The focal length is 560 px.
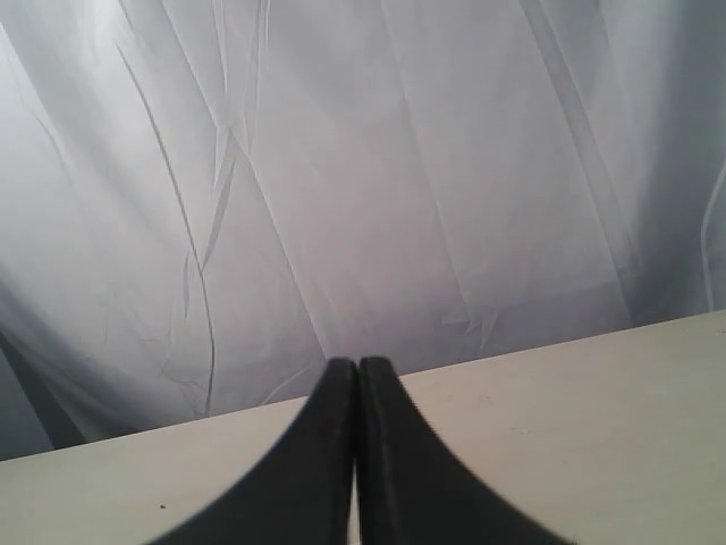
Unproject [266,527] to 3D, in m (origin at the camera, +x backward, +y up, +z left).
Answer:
(-0.061, -0.030, 0.010)

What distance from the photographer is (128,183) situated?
851mm

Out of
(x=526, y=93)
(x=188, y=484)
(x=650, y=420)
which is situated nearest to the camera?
(x=650, y=420)

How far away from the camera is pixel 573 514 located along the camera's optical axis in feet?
1.566

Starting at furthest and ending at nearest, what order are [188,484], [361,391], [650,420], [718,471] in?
[188,484], [650,420], [718,471], [361,391]

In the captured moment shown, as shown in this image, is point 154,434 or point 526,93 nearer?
point 526,93

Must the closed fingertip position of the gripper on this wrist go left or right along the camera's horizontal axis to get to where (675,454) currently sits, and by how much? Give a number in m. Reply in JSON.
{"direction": "right", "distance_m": 0.283}

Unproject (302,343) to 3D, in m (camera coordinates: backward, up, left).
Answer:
(-0.924, -0.155, 0.098)

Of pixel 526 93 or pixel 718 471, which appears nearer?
pixel 718 471

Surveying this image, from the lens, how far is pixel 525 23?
71.6 centimetres

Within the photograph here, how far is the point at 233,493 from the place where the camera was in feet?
0.227

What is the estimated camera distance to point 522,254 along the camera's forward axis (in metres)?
0.821

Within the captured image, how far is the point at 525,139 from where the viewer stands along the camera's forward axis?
30.11 inches

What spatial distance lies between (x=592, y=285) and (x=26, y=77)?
87.5 centimetres

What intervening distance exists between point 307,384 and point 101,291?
37.8 centimetres

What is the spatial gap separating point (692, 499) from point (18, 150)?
0.953m

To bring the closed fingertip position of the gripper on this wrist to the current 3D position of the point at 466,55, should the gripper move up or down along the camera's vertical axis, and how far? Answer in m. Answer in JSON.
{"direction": "up", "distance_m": 0.286}

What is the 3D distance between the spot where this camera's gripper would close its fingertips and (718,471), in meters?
0.491

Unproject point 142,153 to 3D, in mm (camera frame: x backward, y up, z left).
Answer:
(-832, 142, 324)

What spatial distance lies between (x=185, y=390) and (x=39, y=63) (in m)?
0.570

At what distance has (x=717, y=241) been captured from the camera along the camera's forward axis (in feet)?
2.571

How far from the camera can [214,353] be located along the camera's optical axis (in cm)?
95.7

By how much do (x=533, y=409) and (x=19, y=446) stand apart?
1.261m

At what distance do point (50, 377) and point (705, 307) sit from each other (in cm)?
115.1

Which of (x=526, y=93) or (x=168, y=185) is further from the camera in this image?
(x=168, y=185)

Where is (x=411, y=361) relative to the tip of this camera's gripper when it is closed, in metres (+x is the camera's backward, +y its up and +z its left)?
(-0.786, -0.150, -0.082)

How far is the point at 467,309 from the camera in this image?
86.1 cm
